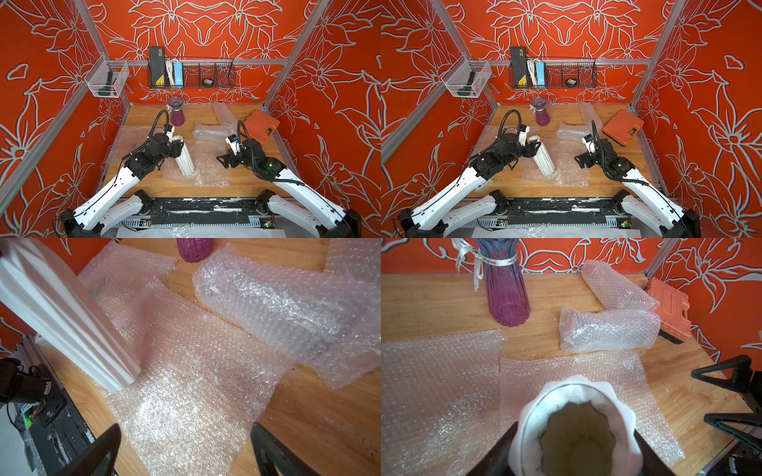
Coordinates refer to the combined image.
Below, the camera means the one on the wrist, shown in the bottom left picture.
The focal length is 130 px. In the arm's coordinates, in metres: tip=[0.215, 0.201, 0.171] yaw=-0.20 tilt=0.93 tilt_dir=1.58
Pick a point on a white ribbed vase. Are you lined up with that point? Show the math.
White ribbed vase: at (61, 305)
Where the gripper would land if it went straight down: (212, 425)
Offset right in the image ~ -0.165 m
Offset up in the image ~ 0.132 m
Image right, in the arm's axes = (cos(yaw), sin(yaw)) = (cos(-0.20), sin(-0.20)) = (0.980, -0.199)
Image up, in the arm's axes = (-sin(yaw), cos(yaw)) = (0.199, 0.980)
Move = offset right * image right + offset up * image up = -0.165 * (0.980, -0.199) + 0.132 * (0.199, 0.980) = (-0.135, 0.162) m
New position = tip + move = (0.215, 0.201) + (-0.135, 0.162) = (0.080, 0.363) m
Length of the move = sqrt((-0.135)**2 + 0.162**2) = 0.211 m
Lined up (within 0.02 m)? 0.211 >= 0.02, so no
